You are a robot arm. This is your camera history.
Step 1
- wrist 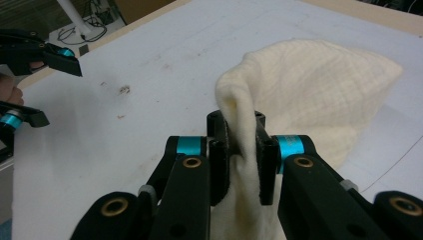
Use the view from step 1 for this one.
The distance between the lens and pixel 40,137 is 30 centimetres.
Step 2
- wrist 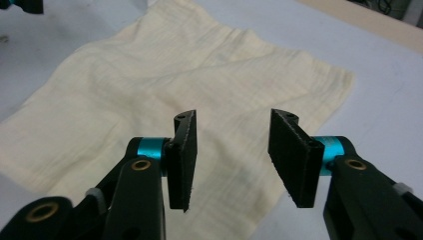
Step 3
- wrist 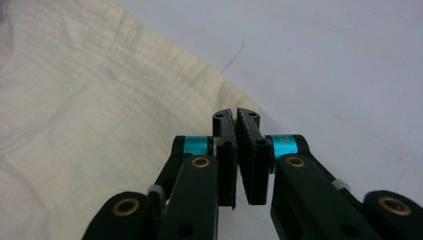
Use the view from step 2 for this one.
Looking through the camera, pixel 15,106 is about 24 centimetres away.
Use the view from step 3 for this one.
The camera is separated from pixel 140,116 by 16 centimetres.
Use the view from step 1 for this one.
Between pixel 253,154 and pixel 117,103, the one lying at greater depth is pixel 117,103.
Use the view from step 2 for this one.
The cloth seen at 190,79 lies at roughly 24 centimetres from the camera.
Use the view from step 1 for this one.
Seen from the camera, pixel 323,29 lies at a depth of 31 centimetres.
